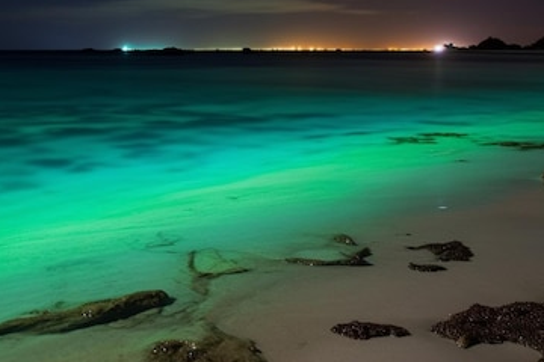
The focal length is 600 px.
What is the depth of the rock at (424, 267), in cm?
573.4
